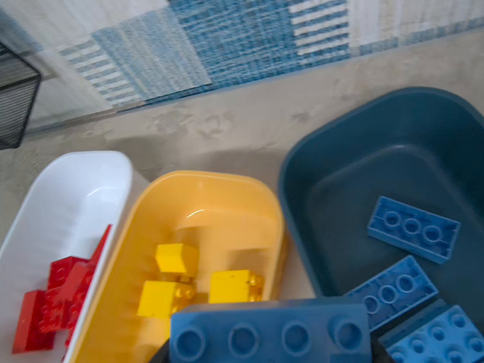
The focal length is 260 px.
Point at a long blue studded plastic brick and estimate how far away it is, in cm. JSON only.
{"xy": [416, 230], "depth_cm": 22.5}
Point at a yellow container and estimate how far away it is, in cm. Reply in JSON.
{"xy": [219, 212], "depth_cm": 30.3}
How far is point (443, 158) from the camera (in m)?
0.244
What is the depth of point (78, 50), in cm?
37.6
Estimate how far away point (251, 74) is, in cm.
39.6
